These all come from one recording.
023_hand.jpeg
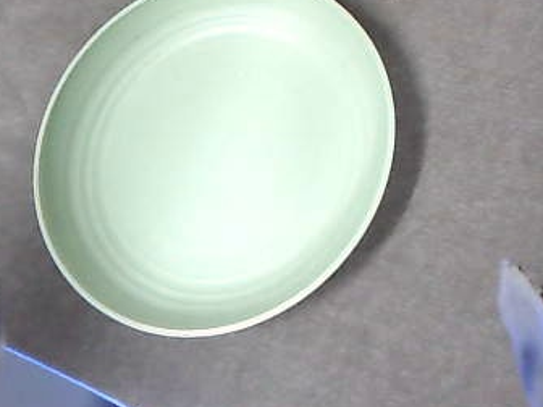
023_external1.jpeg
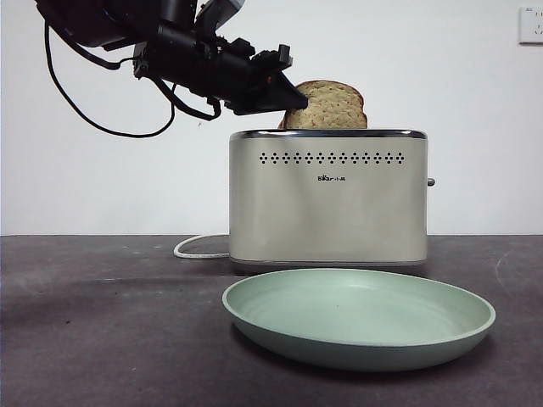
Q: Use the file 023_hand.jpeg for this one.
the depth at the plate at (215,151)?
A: The plate at (215,151) sits about 0.388 meters away.
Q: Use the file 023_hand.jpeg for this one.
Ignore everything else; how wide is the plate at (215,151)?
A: Just about 0.195 meters.
